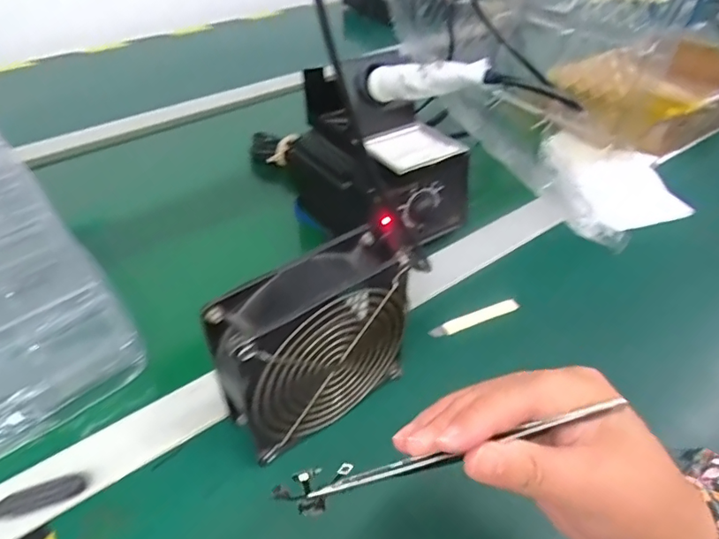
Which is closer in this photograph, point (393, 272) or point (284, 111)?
point (393, 272)

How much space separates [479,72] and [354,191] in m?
0.153

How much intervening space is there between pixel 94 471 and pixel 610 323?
0.561 m

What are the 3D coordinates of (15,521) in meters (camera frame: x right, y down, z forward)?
(-0.202, 0.148, 0.299)

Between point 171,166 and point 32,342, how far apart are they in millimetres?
305

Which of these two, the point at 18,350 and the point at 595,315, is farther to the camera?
the point at 595,315

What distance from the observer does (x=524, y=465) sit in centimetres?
20.1

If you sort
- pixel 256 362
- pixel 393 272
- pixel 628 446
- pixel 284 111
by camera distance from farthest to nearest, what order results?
pixel 284 111, pixel 393 272, pixel 256 362, pixel 628 446

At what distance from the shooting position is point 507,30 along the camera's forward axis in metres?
0.443

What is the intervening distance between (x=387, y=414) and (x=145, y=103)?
0.617 m

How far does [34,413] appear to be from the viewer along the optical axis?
0.341 metres

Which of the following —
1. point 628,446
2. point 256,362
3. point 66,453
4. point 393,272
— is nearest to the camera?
point 628,446

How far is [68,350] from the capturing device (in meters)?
0.389

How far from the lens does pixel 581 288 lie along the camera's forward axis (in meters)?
0.620

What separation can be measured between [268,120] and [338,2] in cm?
61.4

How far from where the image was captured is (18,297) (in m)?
0.416

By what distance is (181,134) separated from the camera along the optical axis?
0.633 meters

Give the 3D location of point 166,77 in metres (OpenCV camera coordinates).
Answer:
(-0.310, -0.309, 0.819)

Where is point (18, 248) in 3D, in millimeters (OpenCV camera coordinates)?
(-308, -19, 461)

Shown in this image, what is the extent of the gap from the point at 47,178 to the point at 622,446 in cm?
63.3

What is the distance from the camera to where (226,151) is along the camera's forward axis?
639 millimetres

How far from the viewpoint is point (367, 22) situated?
42.18 inches
